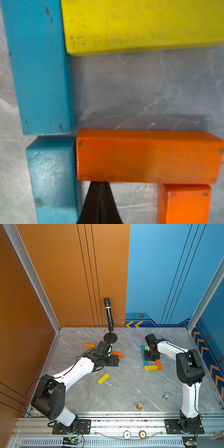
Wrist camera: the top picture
1. If the gripper were to line up with the orange crossbar at <148, 155>, would it shift left or right?
Right.
2. Self-check: in my camera frame, up or down to aim at the orange crossbar at <148, 155>?
Up.
3. In the wrist-mounted camera's picture, how far above or below the tool's aim does the orange side block at <184, 203> appear?
Down by 0.3 centimetres.
